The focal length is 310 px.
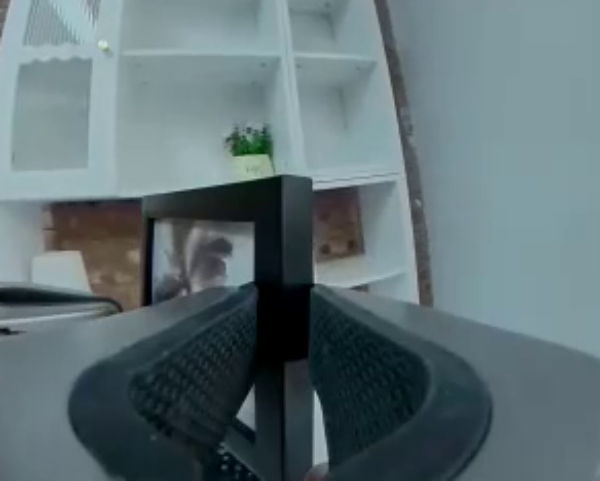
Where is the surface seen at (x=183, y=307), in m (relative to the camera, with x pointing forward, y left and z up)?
(0.096, 0.035, -0.022)

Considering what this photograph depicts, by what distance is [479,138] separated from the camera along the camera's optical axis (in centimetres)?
87.1

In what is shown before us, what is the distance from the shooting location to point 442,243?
3.760ft

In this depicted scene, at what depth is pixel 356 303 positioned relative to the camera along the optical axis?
104 millimetres

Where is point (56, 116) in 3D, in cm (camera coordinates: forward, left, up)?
(53.9, 54.5, 23.9)

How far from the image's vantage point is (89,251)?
0.839 m

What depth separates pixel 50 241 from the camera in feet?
2.615

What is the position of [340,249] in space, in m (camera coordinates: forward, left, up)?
(1.048, -0.132, -0.033)

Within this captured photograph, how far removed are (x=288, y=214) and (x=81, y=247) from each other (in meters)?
0.962

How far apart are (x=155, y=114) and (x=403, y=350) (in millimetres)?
920

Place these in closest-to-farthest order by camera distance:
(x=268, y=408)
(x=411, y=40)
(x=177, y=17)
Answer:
(x=268, y=408) → (x=177, y=17) → (x=411, y=40)

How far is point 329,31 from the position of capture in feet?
3.052

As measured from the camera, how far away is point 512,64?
2.230 ft

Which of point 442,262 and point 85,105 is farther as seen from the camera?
point 442,262

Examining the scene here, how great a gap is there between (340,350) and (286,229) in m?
0.044

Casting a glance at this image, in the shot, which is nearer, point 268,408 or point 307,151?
point 268,408

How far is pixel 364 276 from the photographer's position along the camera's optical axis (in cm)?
86.2

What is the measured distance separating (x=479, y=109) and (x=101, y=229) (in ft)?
3.996

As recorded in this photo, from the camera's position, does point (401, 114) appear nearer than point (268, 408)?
No

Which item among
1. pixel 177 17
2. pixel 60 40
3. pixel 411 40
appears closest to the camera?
pixel 60 40

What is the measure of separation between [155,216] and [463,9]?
110.1cm

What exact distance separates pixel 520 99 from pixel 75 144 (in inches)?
44.83

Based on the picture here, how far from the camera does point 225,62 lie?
2.165 feet
